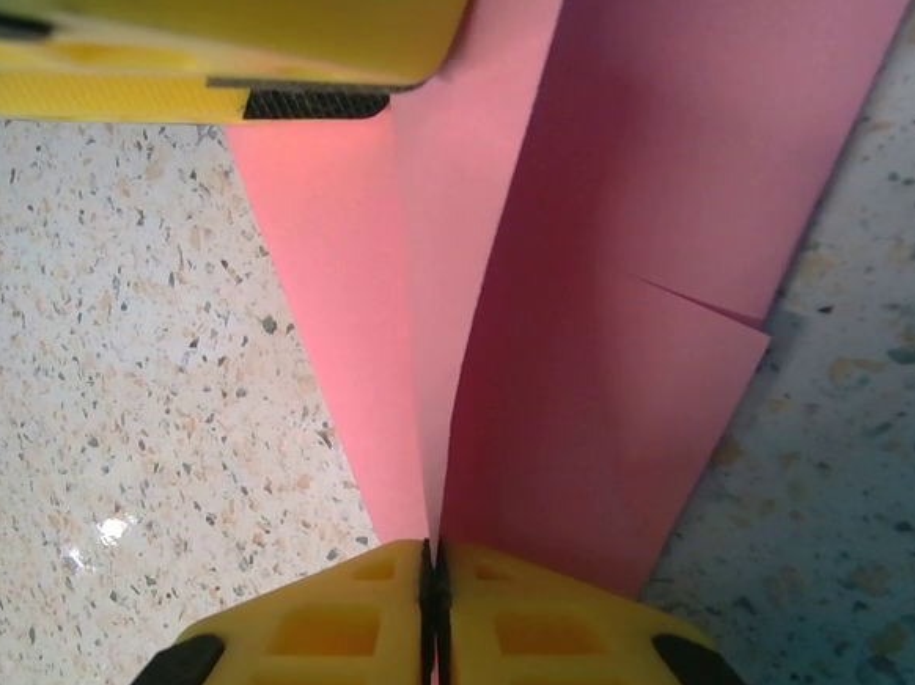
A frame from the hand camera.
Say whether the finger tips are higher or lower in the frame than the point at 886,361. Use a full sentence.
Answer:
In the frame, the finger tips appear lower than the point at 886,361.
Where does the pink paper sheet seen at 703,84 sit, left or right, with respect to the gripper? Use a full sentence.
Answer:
To grasp the pink paper sheet seen at 703,84, the jaws have to slide right.
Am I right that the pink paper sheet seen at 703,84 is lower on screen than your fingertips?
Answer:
No.
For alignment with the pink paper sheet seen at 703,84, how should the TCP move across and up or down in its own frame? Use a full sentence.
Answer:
To center the pink paper sheet seen at 703,84 on the tool axis, the gripper moves 3.2 centimeters to the right and 6.8 centimeters up.
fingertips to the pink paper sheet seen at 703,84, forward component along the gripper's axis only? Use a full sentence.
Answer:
For the fingertips to be even with the pink paper sheet seen at 703,84, the arm must advance 1.2 centimeters.
